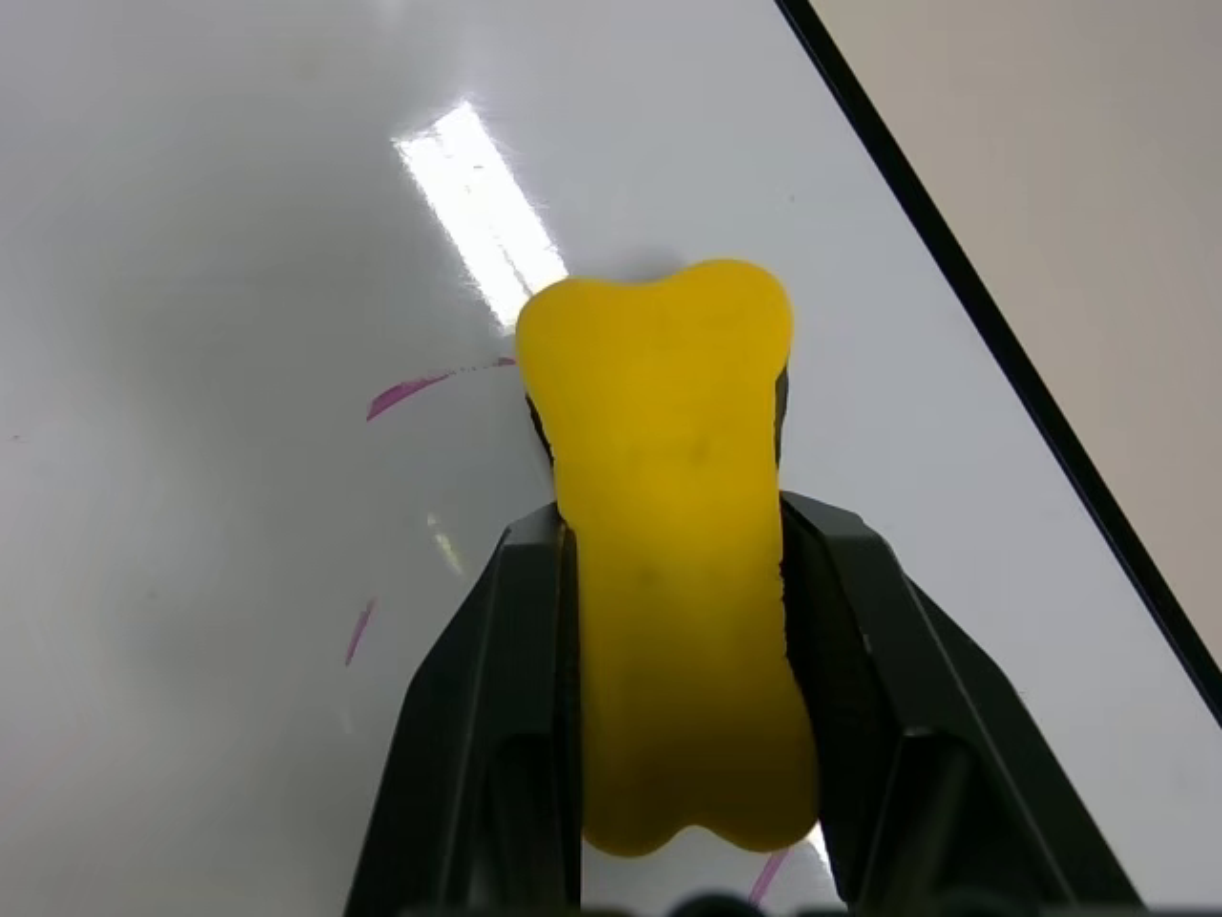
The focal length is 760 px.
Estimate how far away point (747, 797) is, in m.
0.077
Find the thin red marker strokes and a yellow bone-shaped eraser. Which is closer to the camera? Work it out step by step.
Thin red marker strokes: at (392, 400), depth ≈ 11.7 cm
Yellow bone-shaped eraser: at (676, 575), depth ≈ 8.2 cm
Comparison: 8.2 < 11.7
Closer to the camera: yellow bone-shaped eraser
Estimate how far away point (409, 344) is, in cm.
11.8
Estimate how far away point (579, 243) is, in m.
0.120
